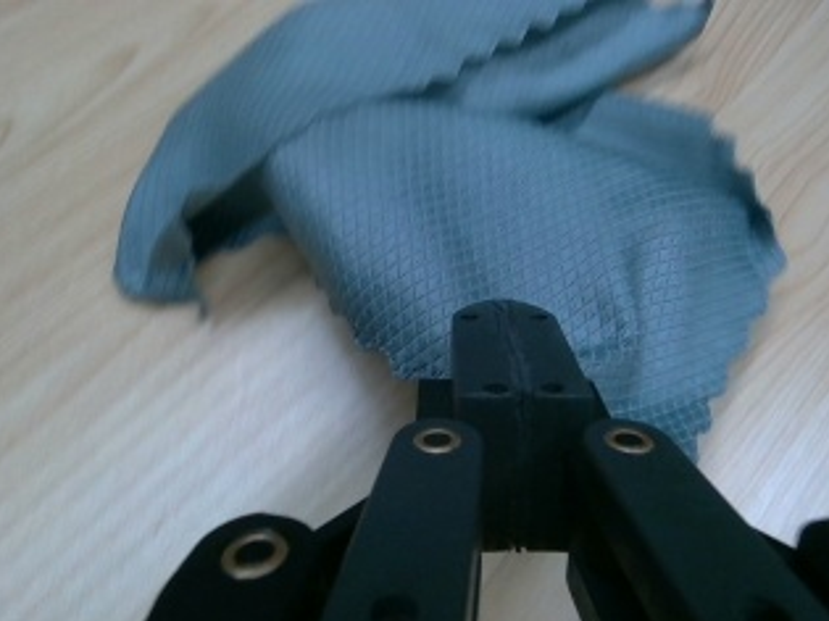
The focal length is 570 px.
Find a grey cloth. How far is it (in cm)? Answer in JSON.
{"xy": [411, 132], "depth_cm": 15.9}
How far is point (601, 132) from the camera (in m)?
0.189
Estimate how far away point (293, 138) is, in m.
0.154
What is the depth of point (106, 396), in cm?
14.8
